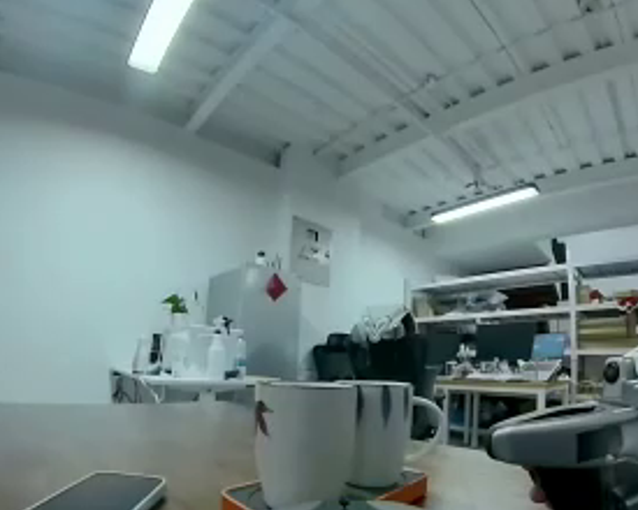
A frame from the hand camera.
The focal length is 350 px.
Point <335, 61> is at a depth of 254.1 cm.
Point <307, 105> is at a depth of 303.9 cm.
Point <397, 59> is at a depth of 243.8 cm.
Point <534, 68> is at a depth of 226.1 cm.
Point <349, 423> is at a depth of 22.0 cm.
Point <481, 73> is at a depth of 242.0 cm.
